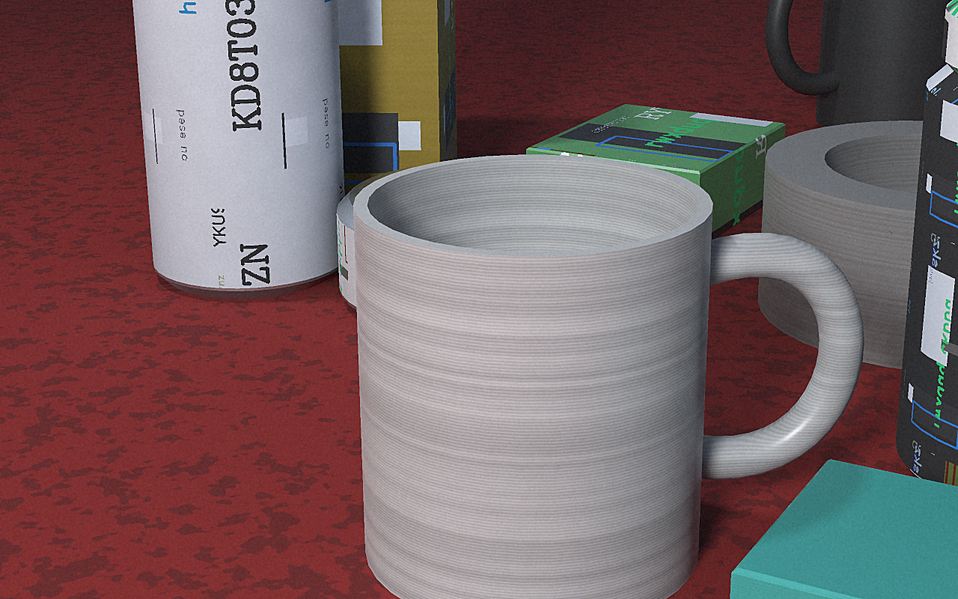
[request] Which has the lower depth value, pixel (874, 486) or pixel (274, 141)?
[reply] pixel (874, 486)
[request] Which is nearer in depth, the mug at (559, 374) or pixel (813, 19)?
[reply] the mug at (559, 374)
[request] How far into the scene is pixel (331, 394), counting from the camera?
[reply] 463 millimeters
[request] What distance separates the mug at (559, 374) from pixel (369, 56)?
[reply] 283 millimeters
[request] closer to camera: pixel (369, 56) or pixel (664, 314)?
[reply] pixel (664, 314)
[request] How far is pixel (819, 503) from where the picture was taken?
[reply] 326 millimeters
